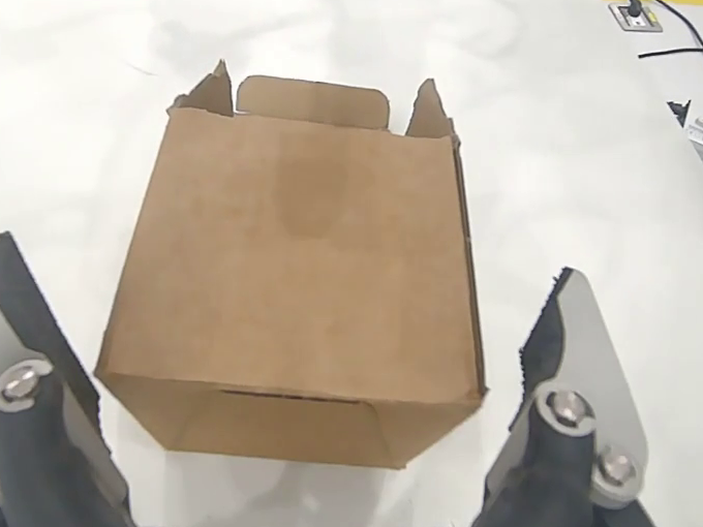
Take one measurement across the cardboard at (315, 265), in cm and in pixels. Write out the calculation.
Physical size ~ 8.5 cm
Opposite edges: (128, 250), (472, 279)
Size in pixels = sqrt((472 - 128)**2 + (279 - 250)**2) = 345 px
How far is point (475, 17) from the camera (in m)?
0.315
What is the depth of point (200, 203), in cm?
12.2
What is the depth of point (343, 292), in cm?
12.0
